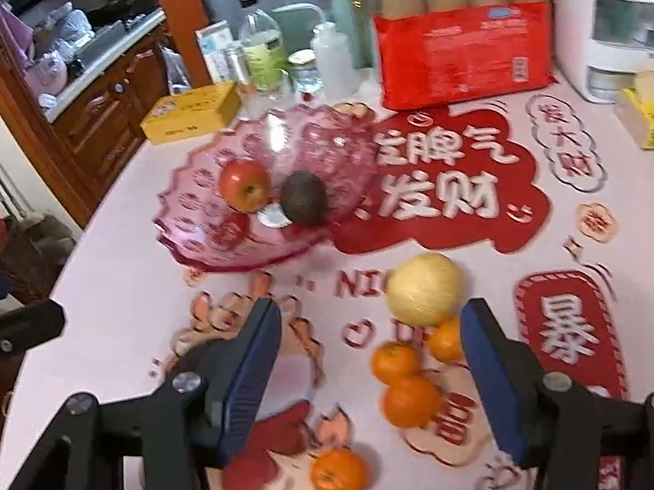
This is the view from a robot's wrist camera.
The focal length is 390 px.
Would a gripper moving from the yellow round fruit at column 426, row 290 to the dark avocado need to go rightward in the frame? no
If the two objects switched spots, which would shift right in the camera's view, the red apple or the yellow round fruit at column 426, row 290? the red apple
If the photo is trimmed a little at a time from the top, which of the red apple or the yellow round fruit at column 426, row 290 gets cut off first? the red apple
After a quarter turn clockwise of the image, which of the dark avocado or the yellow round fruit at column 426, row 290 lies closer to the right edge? the dark avocado
